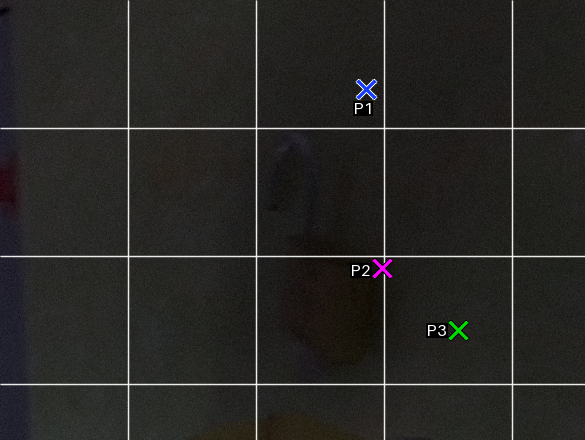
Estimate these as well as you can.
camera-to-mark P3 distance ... 32.4 cm
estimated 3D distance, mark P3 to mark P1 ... 10.1 cm
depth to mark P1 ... 35.6 cm
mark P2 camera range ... 35.5 cm
